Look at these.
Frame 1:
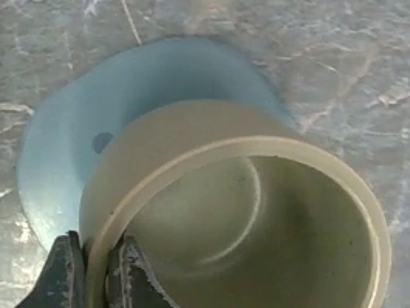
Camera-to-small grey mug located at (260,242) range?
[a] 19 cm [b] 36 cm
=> [a] 19 cm
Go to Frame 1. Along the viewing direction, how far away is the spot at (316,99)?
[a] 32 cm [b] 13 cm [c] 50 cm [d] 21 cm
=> [d] 21 cm
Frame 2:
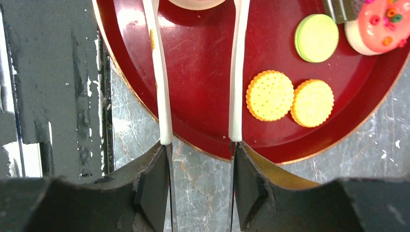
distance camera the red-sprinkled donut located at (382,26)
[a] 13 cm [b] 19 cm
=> [b] 19 cm
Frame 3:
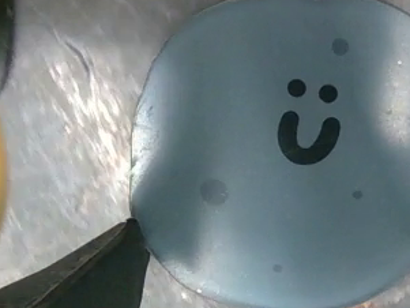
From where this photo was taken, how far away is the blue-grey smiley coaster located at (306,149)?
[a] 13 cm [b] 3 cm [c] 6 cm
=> [a] 13 cm
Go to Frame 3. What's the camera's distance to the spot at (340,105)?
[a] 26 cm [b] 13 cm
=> [b] 13 cm
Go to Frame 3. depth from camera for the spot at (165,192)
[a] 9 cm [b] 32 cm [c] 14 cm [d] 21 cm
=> [c] 14 cm
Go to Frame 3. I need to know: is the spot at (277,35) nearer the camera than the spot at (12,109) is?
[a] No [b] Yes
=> [b] Yes
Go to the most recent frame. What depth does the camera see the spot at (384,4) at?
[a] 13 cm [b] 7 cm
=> [a] 13 cm
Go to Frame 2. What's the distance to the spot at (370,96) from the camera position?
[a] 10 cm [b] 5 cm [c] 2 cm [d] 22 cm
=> [d] 22 cm
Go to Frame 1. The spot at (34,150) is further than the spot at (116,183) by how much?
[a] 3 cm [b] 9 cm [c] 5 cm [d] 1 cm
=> [c] 5 cm
